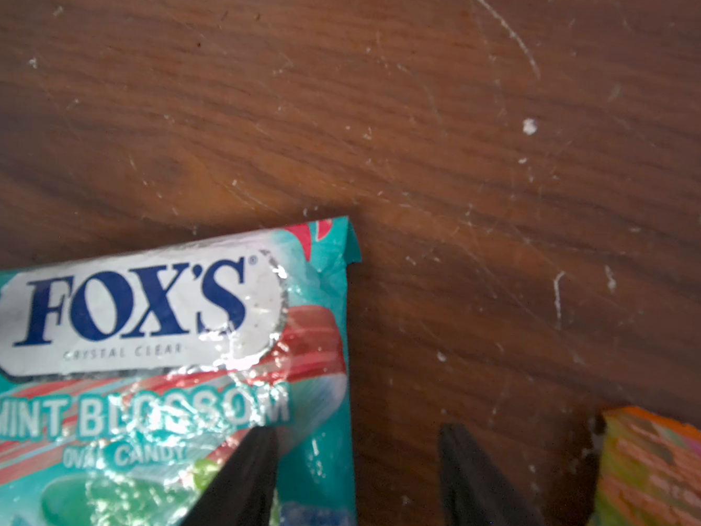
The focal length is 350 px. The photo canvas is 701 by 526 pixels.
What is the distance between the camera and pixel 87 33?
145mm

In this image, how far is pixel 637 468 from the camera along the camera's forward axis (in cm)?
9.5

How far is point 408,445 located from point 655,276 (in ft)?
0.293

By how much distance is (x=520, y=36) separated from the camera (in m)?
0.120

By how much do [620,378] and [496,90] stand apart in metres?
0.093

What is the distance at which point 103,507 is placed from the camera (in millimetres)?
100

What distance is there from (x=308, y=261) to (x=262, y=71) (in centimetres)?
7.8

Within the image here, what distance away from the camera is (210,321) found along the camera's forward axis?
0.102 m

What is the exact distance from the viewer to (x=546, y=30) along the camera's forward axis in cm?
11.9

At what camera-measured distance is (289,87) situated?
0.130m

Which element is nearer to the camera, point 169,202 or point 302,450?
point 302,450

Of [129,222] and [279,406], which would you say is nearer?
[279,406]

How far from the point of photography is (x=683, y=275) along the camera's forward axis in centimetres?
10.8

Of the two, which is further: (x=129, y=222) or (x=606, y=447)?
(x=129, y=222)

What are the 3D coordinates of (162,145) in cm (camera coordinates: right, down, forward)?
(-7.4, -4.4, 13.6)

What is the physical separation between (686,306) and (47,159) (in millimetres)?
235

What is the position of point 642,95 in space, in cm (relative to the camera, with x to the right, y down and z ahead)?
(9.4, -5.1, 11.3)

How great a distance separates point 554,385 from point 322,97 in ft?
0.389

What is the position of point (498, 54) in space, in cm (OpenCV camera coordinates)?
(5.1, -6.8, 12.0)

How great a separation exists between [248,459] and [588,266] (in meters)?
0.110

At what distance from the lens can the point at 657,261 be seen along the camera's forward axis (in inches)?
4.30
